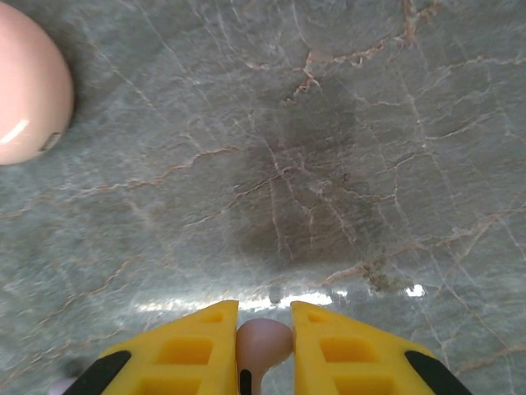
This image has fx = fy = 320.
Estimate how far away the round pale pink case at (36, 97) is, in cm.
9.5
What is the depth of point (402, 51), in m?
0.094
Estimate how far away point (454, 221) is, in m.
0.104
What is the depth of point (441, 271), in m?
0.108
